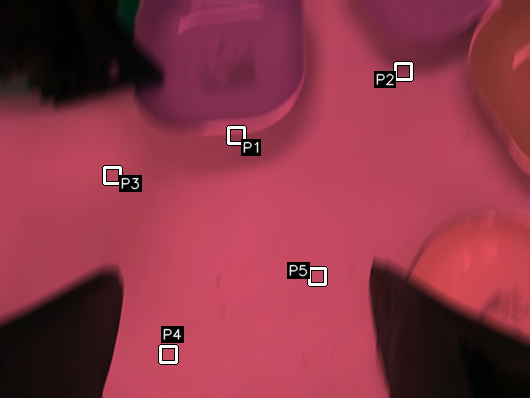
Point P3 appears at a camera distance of 541 millimetres.
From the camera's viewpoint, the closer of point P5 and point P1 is point P5.
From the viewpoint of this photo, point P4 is 461 millimetres away.
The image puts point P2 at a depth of 388 millimetres.
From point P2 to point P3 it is 325 millimetres.
